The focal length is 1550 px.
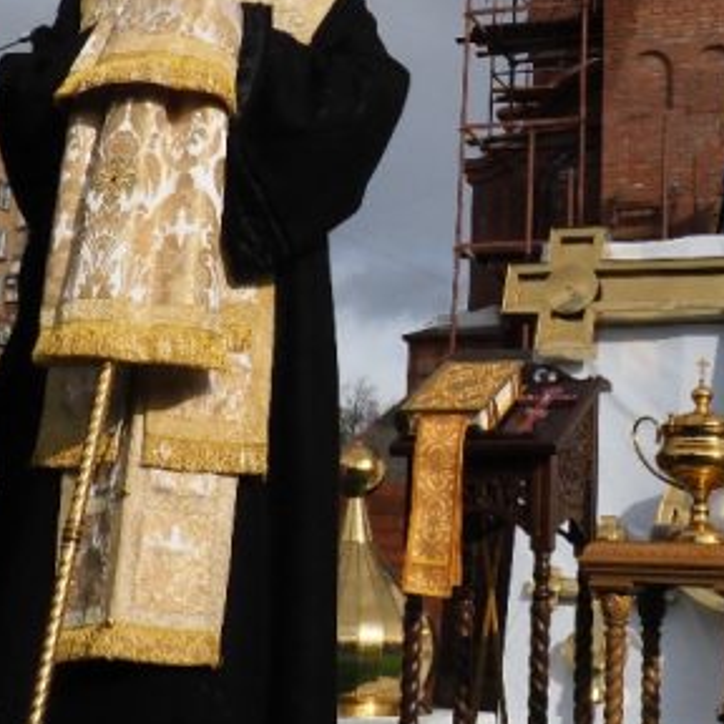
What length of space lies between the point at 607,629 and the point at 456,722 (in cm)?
96

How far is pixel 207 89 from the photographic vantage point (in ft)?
9.05

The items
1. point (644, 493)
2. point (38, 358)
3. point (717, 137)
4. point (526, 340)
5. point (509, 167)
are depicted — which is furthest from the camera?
point (509, 167)

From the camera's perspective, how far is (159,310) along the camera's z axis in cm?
271

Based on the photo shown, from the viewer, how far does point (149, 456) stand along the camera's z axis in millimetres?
2823

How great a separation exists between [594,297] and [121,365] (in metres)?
6.37

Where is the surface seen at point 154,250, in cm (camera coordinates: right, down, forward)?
(-36, -20, 273)

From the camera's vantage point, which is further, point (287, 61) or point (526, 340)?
point (526, 340)

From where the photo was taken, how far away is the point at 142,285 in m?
2.72

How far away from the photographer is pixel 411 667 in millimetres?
5662

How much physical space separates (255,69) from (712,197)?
13203 mm

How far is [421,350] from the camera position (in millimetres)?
17940

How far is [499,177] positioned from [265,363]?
17.3 meters

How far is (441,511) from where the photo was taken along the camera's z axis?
5.51 m

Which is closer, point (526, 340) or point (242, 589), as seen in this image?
point (242, 589)

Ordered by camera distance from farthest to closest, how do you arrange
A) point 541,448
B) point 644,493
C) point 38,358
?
point 644,493
point 541,448
point 38,358

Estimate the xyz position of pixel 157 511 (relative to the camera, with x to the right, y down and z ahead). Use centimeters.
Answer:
(-35, 26, 280)

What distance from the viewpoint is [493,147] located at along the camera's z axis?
18.9 metres

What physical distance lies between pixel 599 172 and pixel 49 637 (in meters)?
14.9

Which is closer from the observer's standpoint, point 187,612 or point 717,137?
point 187,612

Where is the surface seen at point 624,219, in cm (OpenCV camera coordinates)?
(269, -145, 1574)

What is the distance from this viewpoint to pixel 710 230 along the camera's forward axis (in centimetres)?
1514

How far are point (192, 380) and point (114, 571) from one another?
364 millimetres
